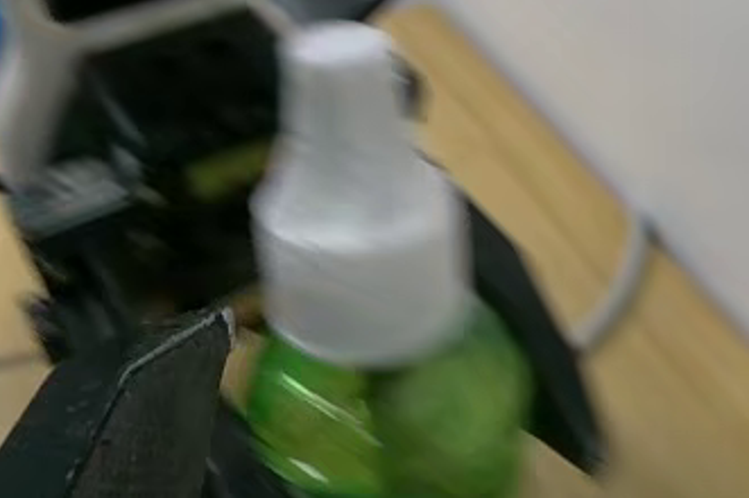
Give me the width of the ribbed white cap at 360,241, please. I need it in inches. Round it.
1
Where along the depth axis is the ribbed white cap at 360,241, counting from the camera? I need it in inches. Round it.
5
